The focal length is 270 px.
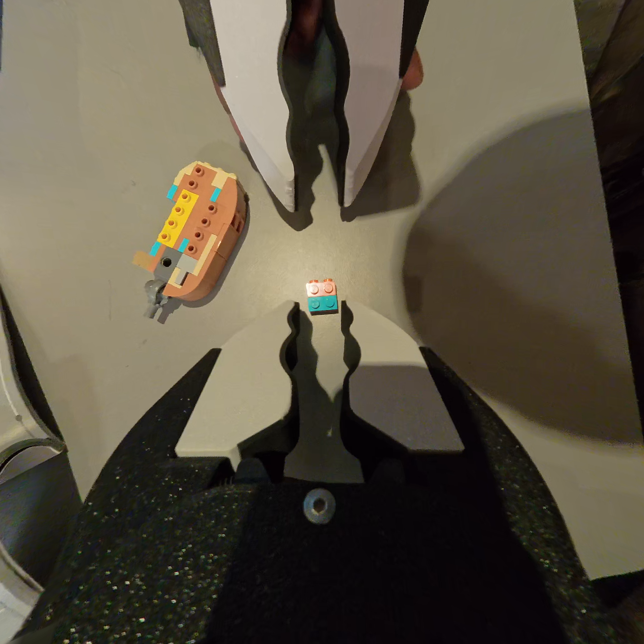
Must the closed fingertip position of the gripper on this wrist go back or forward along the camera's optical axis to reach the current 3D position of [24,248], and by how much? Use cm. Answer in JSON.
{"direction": "forward", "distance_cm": 2.3}

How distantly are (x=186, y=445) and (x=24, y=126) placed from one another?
0.247 metres

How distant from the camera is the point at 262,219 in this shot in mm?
163

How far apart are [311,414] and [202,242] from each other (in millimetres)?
111

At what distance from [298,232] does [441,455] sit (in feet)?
0.448

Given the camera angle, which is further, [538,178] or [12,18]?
[12,18]

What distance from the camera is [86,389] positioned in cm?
15.8

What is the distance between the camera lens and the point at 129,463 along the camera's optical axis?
61 mm

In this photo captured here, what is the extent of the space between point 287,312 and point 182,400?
5.2 centimetres

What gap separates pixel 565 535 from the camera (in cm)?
5.0

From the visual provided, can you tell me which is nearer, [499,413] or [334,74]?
[499,413]

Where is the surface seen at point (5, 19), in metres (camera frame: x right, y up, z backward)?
(-0.212, 0.202, -0.181)

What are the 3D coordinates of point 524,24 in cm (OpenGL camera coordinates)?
(12.4, 18.2, -16.6)

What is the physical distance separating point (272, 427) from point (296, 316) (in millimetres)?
59

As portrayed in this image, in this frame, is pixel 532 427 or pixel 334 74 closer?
pixel 532 427

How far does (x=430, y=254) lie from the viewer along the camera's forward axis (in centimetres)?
15.7

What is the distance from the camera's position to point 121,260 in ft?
0.538

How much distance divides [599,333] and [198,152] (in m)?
0.256

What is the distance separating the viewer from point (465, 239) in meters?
0.157

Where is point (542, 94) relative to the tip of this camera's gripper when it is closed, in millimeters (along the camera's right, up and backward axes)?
(133, 127, -18)

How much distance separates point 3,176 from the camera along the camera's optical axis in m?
0.171

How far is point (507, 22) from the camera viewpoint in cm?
16.6

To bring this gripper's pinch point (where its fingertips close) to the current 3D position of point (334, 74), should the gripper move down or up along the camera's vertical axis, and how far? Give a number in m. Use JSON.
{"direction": "up", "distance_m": 0.145}

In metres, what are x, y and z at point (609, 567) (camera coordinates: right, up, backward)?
(0.147, -0.126, -0.139)

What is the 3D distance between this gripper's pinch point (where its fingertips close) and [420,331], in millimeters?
60
